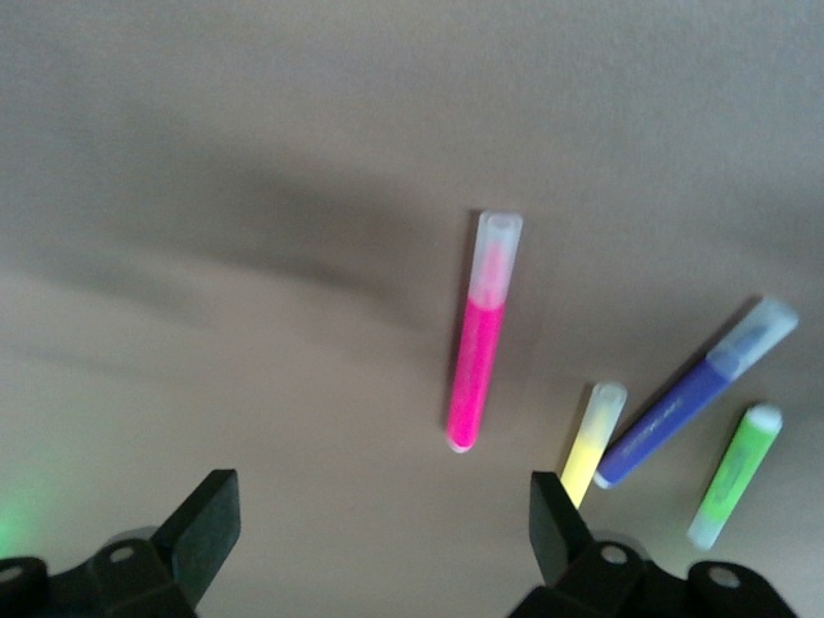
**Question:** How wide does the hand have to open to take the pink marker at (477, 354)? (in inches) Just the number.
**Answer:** 0.6

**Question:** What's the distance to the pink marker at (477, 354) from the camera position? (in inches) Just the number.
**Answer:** 8.4

